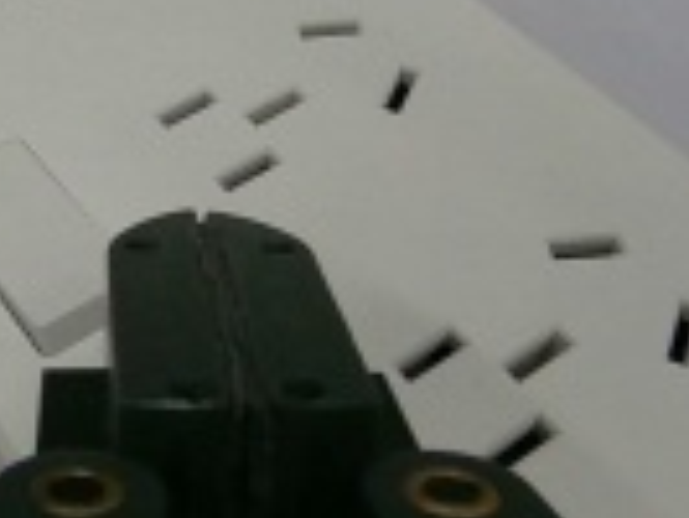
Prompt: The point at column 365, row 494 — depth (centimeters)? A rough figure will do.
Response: Close to 7 centimeters.

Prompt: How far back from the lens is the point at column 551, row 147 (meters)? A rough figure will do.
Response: 0.14 meters from the camera.

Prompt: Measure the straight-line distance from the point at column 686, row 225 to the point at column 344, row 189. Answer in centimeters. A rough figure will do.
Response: Somewhere around 4 centimeters.

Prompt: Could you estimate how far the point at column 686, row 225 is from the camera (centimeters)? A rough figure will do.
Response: Roughly 13 centimeters from the viewpoint.

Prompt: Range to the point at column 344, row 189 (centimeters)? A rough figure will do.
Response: 13 centimeters.

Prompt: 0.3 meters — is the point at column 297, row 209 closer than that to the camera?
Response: yes

